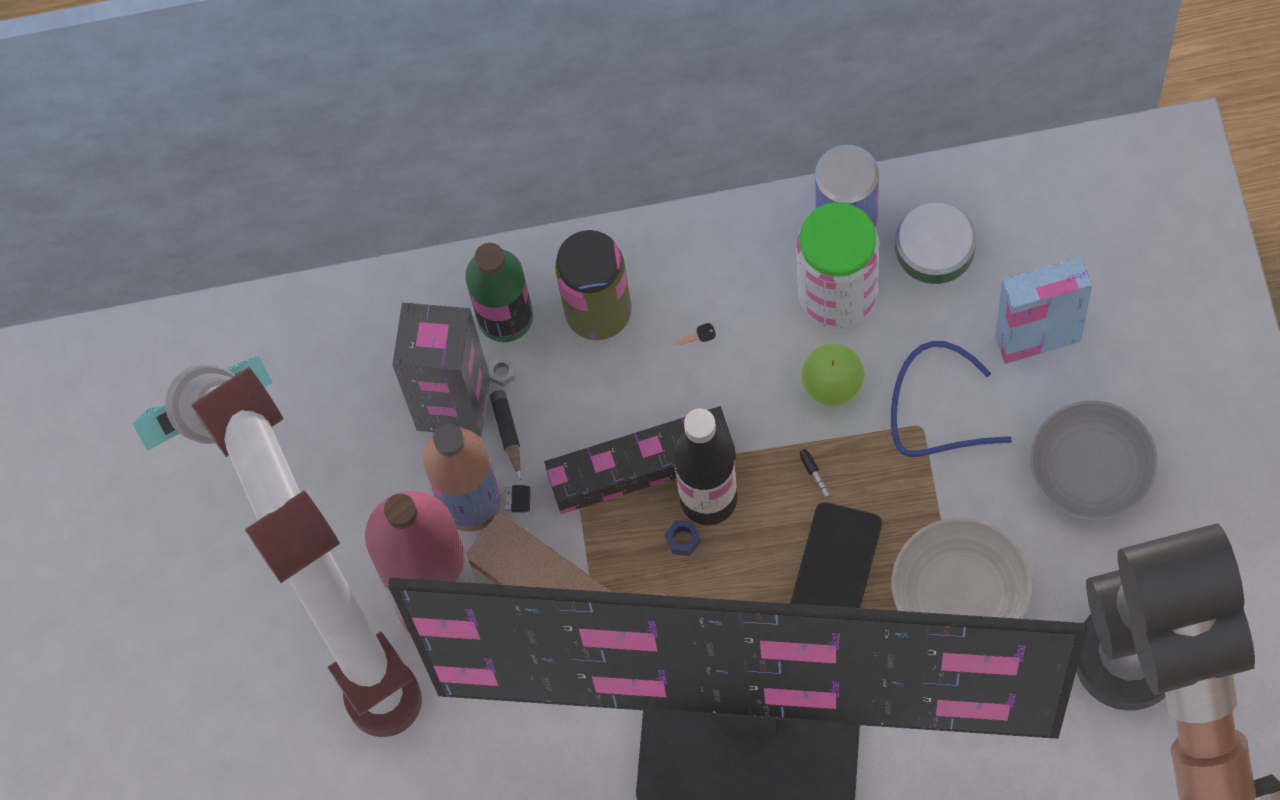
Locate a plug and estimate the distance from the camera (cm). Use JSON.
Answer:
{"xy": [518, 498], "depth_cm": 331.4}

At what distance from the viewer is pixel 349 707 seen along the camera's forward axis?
321.9 centimetres

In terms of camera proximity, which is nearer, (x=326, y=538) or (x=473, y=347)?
(x=326, y=538)

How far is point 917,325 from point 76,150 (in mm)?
923

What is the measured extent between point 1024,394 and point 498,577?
1.911 feet

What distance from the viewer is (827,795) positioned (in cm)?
318.4

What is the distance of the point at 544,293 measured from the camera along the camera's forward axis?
11.157 feet

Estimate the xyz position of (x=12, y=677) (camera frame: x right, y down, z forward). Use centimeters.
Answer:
(-64.9, 28.7, 328.7)

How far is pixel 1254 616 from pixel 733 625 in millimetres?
694

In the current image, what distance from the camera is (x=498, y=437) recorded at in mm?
3347

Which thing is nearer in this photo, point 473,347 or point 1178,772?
point 1178,772

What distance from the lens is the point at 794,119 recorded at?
3683mm

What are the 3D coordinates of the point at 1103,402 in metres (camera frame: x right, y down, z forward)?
(0.480, 0.003, 3.294)

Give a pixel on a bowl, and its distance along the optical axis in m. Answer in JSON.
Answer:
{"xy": [1093, 460], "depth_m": 3.296}

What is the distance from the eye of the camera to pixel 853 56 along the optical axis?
355.7 centimetres

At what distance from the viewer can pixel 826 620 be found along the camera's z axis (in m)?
2.760

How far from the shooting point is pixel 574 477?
3284 mm

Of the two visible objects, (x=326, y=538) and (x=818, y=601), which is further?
(x=818, y=601)

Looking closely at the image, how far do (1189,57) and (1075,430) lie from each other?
3.305 ft
